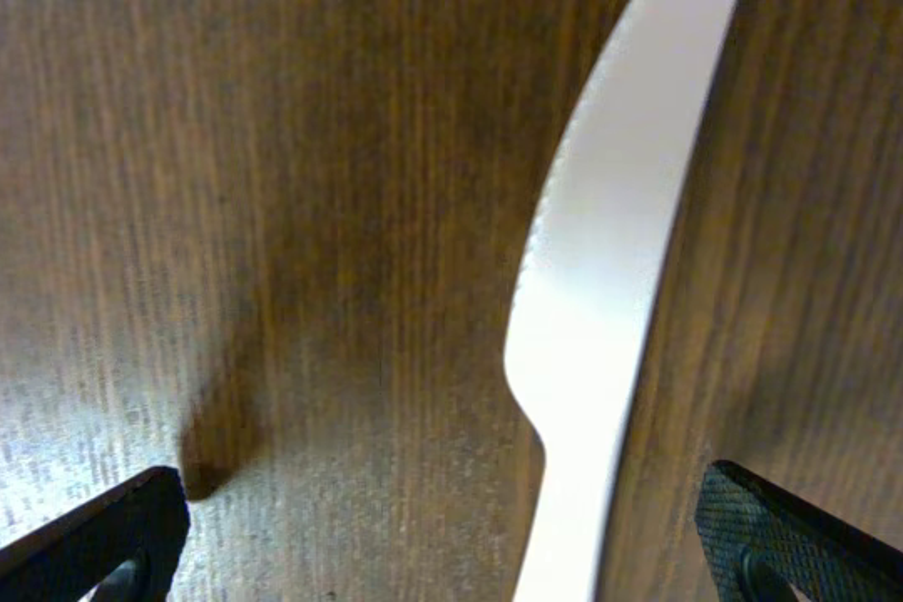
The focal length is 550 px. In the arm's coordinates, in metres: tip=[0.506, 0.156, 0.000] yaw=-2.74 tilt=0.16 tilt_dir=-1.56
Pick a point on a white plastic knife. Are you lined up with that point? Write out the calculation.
White plastic knife: pixel (614, 184)
Spot straight below the gripper: (438, 469)
Gap right in the picture ≈ 0.028 m
Gap up in the picture ≈ 0.053 m
Picture right, in the arm's axes = (cos(yaw), sin(yaw)) = (cos(-2.74), sin(-2.74)) = (-0.920, -0.391)
Picture up, in the arm's axes = (-sin(yaw), cos(yaw)) = (0.391, -0.920)
Move = gap right * picture right + gap up * picture up = 0.028 * (-0.920, -0.391) + 0.053 * (0.391, -0.920) = (-0.005, -0.060) m
Target = tip + move = (0.506, 0.156) + (-0.005, -0.060) = (0.501, 0.096) m
Length of the move = sqrt((-0.005)^2 + (-0.060)^2) = 0.060 m
Lined up (within 0.02 m)? 0.060 >= 0.02, so no
